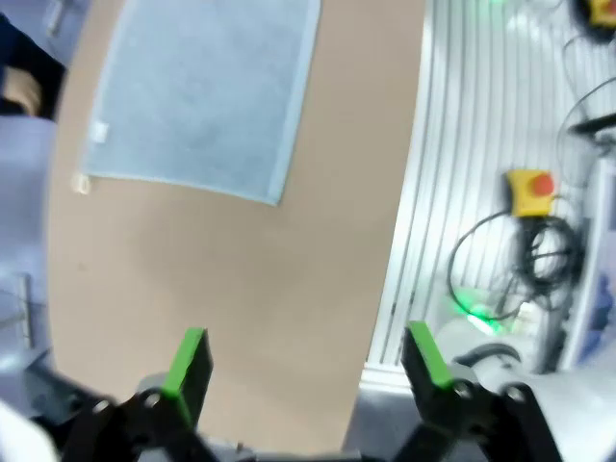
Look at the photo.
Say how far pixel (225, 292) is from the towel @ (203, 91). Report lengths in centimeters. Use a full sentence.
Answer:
Measured in 3D, the distance from pixel (225, 292) to the towel @ (203, 91) is 29.6 cm.
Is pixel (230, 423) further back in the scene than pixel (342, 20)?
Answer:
yes
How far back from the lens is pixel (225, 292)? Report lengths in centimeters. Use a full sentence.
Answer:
Pixel (225, 292) has a depth from the camera of 49.9 cm.
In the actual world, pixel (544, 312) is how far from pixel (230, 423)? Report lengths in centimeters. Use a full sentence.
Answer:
The direct distance between pixel (544, 312) and pixel (230, 423) works out to 62.3 cm.
